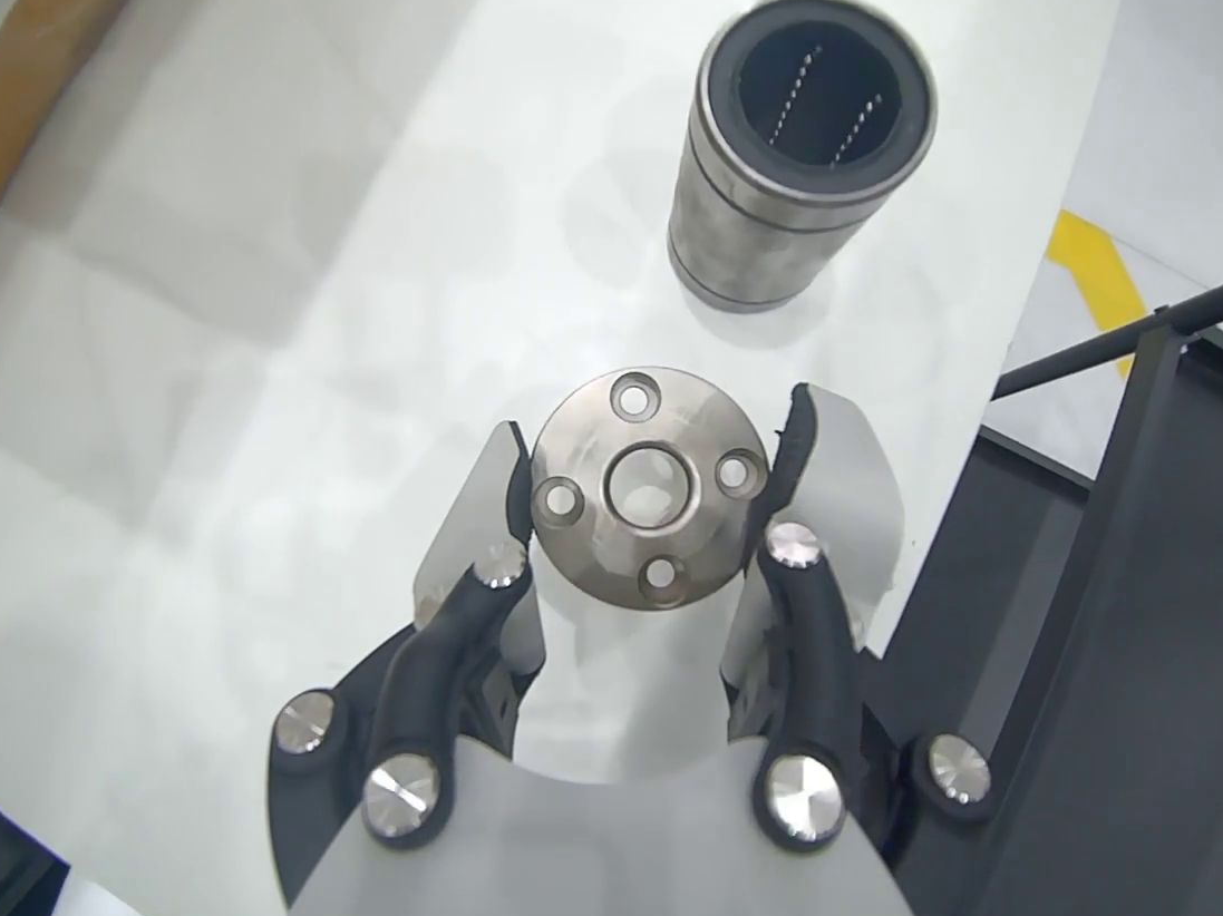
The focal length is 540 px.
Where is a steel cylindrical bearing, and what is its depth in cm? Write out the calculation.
Position in the image: (802, 197)
Edges: (698, 70), (863, 223)
Size in the image = √((863 - 698)² + (223 - 70)²) = 225 px
True size ≈ 4.8 cm
Depth = focal length · true size / size in the image = 540 · 4.8 / 225 = 11.5 cm
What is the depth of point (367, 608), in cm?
16.9
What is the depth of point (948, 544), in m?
0.735
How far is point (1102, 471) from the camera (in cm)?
39.0
